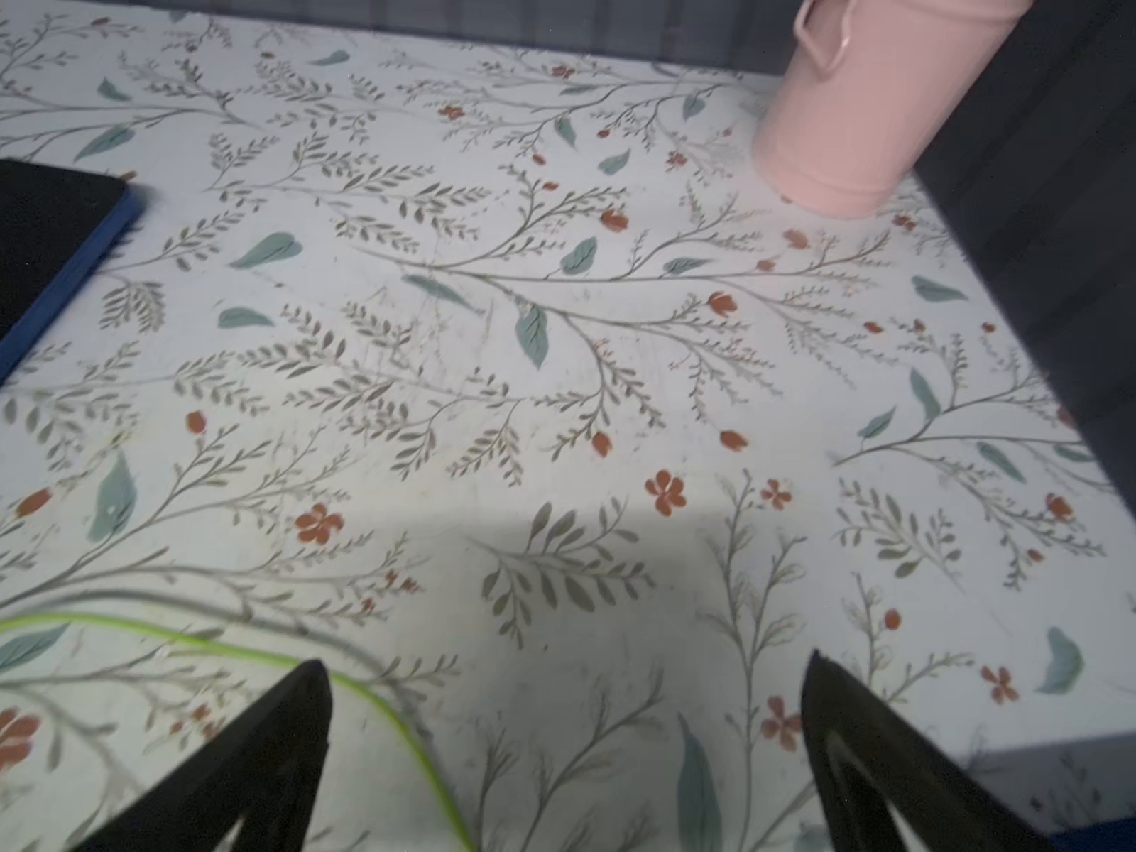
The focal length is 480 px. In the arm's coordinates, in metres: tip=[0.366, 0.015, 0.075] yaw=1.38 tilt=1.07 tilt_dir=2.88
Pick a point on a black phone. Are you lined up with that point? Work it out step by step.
Black phone: at (15, 235)
Where the gripper would land if lowered straight down: (551, 716)
Error right in the picture ≈ -0.225 m
Error up in the picture ≈ 0.152 m
Picture right, in the arm's axes = (cos(yaw), sin(yaw)) = (cos(1.38), sin(1.38)) = (0.190, 0.982)
Picture up, in the arm's axes = (-sin(yaw), cos(yaw)) = (-0.982, 0.190)
Move = error right × picture right + error up × picture up = -0.225 × (0.190, 0.982) + 0.152 × (-0.982, 0.190) = (-0.192, -0.192) m
Goal = tip + move = (0.366, 0.015) + (-0.192, -0.192) = (0.174, -0.177) m
Length of the move = √((-0.192)² + (-0.192)²) = 0.272 m
Lined up (within 0.02 m)? 0.272 ≥ 0.02, so no
